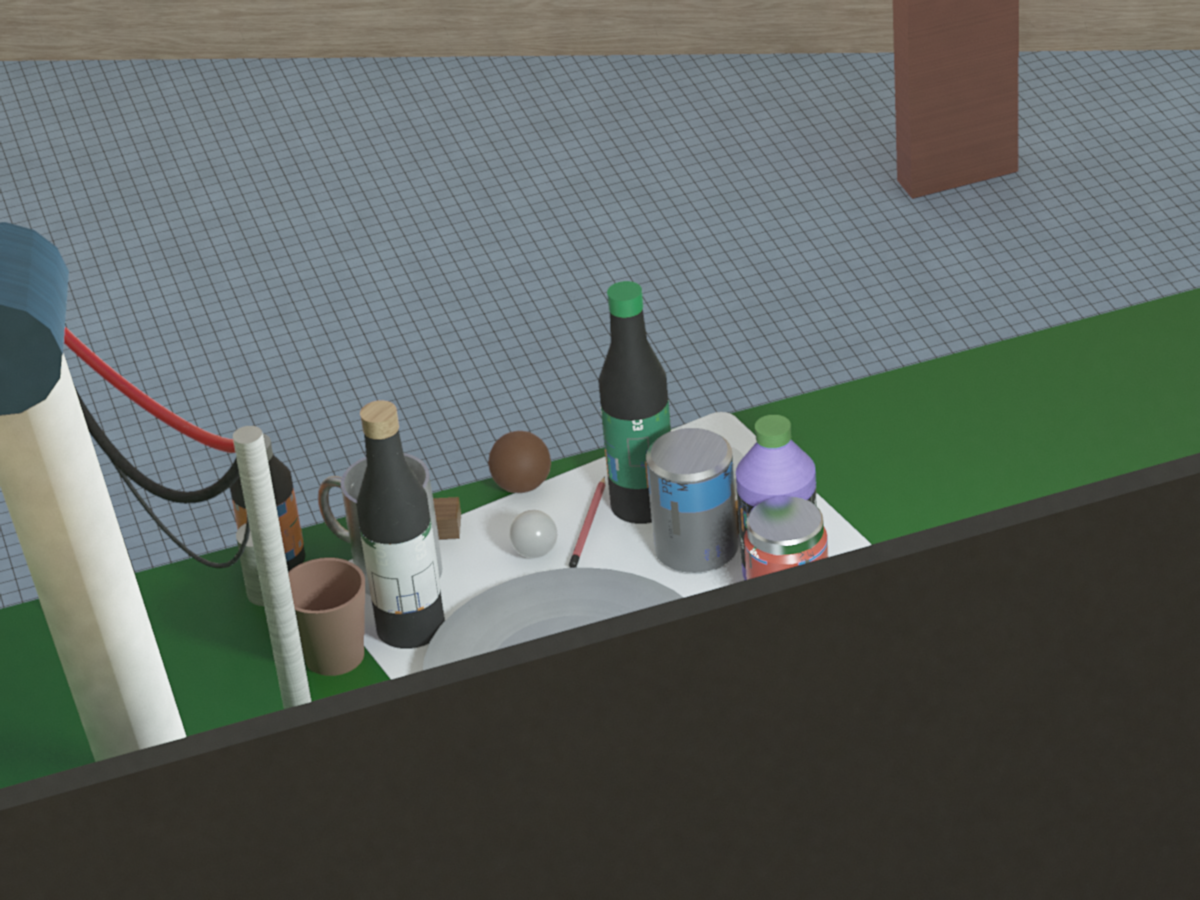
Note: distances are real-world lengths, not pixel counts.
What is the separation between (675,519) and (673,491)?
0.03 meters

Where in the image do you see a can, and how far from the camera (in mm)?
(692, 500), 2649 mm

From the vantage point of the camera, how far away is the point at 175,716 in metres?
2.18

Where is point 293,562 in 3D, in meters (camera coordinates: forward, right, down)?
(2.745, -0.271, 0.099)

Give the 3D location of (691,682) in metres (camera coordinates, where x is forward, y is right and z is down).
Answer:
(2.089, 0.062, 0.156)

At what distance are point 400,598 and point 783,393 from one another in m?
1.88

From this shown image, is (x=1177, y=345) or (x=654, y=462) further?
(x=1177, y=345)

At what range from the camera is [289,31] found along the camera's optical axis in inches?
208.37

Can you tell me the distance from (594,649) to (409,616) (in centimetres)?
60.9

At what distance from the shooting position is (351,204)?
4.94 m

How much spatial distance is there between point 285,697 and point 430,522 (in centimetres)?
23.6

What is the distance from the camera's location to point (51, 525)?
2.04 metres

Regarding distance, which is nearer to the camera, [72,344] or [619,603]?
[72,344]

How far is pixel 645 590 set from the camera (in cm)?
267.1

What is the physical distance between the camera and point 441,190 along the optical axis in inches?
194.82

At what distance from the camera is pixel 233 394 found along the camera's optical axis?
4.55m

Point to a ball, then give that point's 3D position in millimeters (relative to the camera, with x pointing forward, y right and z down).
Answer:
(519, 461), at (2777, -72, 10)

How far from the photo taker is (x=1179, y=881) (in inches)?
93.37

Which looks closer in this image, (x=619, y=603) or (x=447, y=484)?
(x=619, y=603)
